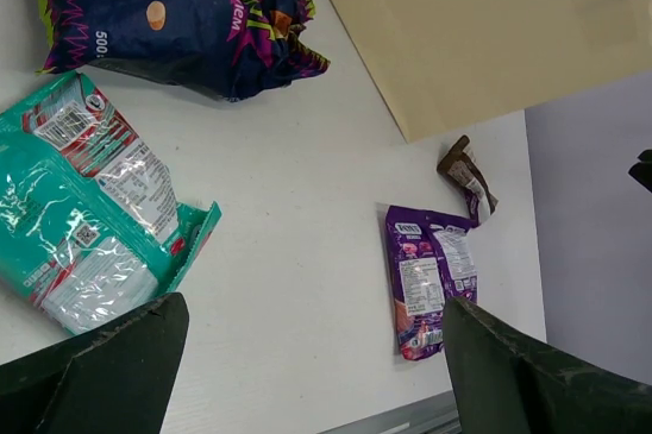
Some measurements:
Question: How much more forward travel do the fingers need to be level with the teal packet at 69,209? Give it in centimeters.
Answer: About 11.4 centimeters.

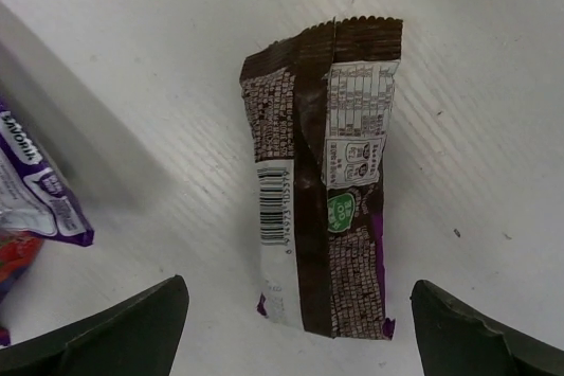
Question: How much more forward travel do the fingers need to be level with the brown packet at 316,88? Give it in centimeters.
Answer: About 4.3 centimeters.

